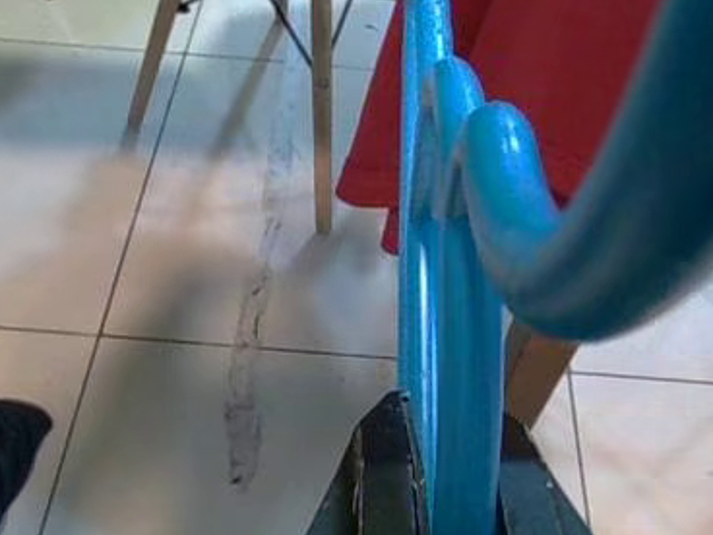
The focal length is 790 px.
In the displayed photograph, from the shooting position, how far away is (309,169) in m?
1.114

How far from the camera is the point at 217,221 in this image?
104.0 centimetres

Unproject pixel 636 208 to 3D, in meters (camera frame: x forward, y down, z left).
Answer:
(0.046, -0.003, -0.016)

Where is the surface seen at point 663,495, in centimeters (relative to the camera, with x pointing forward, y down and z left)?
(83.4, 24.5, -33.0)

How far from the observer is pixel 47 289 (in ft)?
3.111

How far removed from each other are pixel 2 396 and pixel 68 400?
0.236 feet

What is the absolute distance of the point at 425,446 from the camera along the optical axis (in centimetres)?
8.1

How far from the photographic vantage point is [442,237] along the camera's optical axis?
0.067 metres

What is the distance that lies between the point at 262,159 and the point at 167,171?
0.435 feet

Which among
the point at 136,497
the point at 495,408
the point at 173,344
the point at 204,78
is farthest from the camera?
the point at 204,78

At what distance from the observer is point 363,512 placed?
0.071m

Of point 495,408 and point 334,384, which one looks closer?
point 495,408

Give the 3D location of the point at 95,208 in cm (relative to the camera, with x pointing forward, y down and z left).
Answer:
(103.8, -7.7, 34.3)

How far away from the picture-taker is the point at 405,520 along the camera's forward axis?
71 millimetres

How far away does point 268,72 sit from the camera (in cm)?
124.6

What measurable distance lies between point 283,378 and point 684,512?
1.502 feet

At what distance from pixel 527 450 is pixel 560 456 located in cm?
82.0

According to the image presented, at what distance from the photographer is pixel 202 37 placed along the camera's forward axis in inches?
50.81

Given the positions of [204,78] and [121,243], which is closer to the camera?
[121,243]

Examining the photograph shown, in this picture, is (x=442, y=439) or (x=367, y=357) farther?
(x=367, y=357)

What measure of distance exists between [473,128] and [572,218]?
1.8cm

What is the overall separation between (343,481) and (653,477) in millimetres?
859

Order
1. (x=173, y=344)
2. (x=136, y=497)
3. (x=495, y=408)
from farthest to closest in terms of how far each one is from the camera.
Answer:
(x=173, y=344) → (x=136, y=497) → (x=495, y=408)
